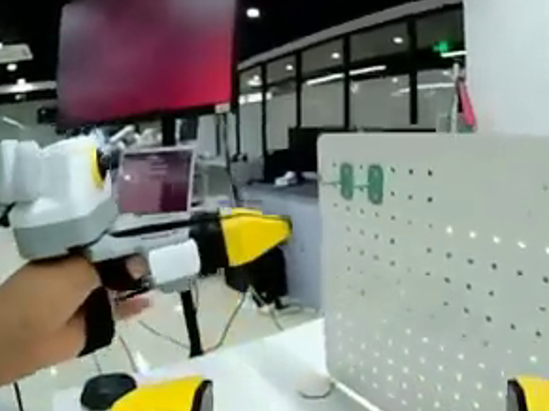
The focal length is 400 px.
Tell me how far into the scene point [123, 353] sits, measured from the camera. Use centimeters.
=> about 220.3 centimeters
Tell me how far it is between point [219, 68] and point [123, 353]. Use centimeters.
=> about 208.2 centimeters
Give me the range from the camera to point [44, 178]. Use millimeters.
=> about 210 millimeters
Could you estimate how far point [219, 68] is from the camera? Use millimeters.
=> about 666 millimeters
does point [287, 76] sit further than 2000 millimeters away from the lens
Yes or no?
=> yes
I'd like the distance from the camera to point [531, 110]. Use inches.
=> about 82.7 inches
